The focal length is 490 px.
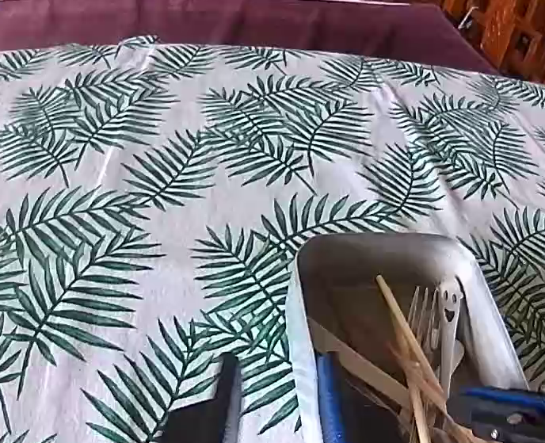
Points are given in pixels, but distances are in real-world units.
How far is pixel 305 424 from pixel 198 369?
72 mm

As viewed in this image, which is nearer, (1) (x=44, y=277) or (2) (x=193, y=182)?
(1) (x=44, y=277)

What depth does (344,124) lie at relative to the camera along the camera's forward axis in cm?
49.3

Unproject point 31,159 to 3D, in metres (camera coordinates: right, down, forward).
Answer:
(-0.216, -0.057, 0.398)

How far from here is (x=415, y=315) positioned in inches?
11.89

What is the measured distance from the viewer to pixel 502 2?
3.058 ft

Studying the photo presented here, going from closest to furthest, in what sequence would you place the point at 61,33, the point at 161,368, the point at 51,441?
1. the point at 51,441
2. the point at 161,368
3. the point at 61,33

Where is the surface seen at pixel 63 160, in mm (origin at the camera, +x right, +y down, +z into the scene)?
(-185, -56, 403)

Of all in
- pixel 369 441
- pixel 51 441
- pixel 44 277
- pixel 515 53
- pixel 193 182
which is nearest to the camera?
pixel 369 441

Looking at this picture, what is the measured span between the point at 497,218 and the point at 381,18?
78.2cm

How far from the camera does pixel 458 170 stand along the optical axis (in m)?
0.46

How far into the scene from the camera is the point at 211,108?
48.2cm

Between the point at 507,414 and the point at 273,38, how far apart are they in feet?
2.72

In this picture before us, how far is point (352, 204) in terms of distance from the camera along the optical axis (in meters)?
0.41

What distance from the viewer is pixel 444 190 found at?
0.43 m

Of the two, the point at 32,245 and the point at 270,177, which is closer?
the point at 32,245

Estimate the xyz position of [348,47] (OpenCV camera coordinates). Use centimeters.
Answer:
(14.7, -34.0, 89.9)

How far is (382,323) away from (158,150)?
0.813 feet

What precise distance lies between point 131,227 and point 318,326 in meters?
0.16

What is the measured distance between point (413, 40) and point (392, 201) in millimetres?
698

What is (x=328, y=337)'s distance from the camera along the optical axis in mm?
285

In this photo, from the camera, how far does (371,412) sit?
0.10 metres

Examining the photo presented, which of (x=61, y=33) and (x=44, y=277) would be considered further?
(x=61, y=33)
